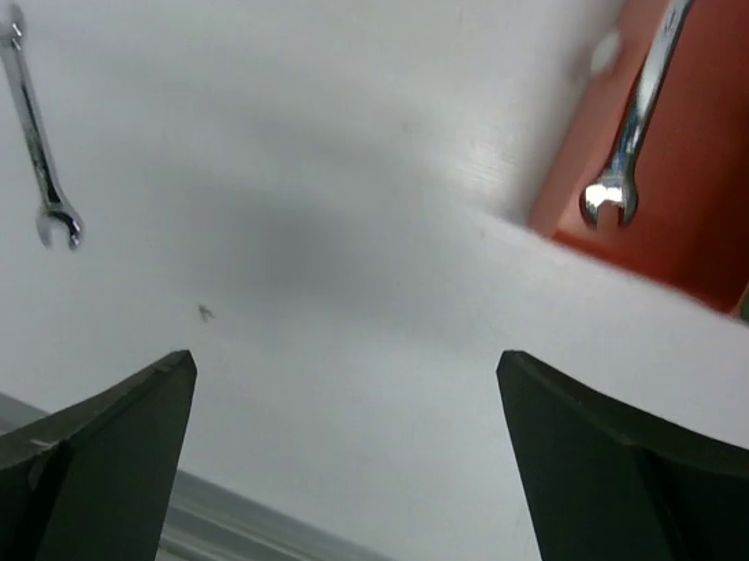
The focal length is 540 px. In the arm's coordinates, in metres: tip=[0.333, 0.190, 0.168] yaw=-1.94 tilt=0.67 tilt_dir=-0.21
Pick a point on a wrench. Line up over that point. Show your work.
Wrench: at (614, 186)
Spot straight below the gripper: (385, 262)
Gap right in the picture ≈ 0.127 m
Gap up in the picture ≈ 0.045 m
Picture right, in the arm's axes = (cos(yaw), sin(yaw)) = (cos(-1.94), sin(-1.94)) = (-0.361, -0.933)
Picture up, in the arm's axes = (-sin(yaw), cos(yaw)) = (0.933, -0.361)
Move = gap right × picture right + gap up × picture up = 0.127 × (-0.361, -0.933) + 0.045 × (0.933, -0.361) = (-0.004, -0.135) m
Goal = tip + move = (0.333, 0.190) + (-0.004, -0.135) = (0.329, 0.055) m
Distance to move = √((-0.004)² + (-0.135)²) = 0.135 m
Lined up before the move (within 0.02 m)? 0.135 ≥ 0.02, so no
